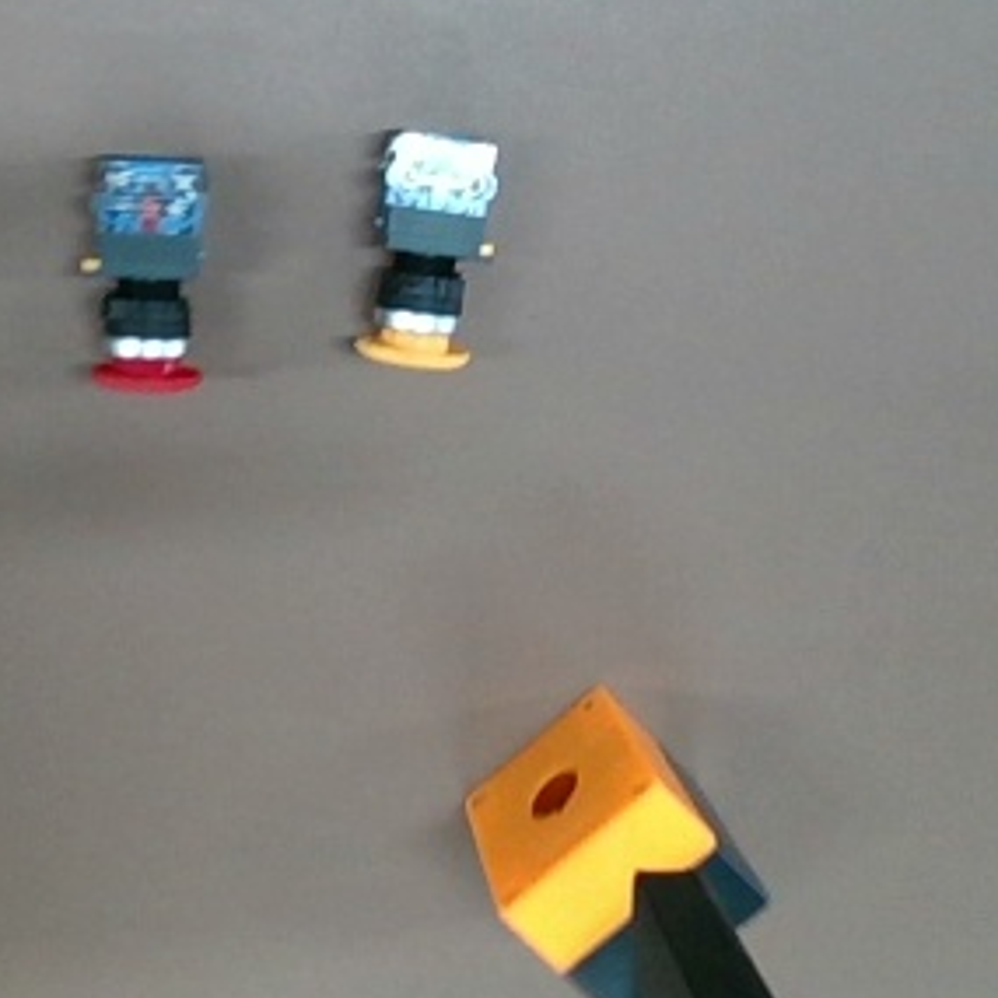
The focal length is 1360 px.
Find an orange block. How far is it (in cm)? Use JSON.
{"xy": [583, 810], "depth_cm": 47.1}
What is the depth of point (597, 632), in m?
0.516
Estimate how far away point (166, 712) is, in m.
0.514
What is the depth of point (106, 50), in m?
0.452
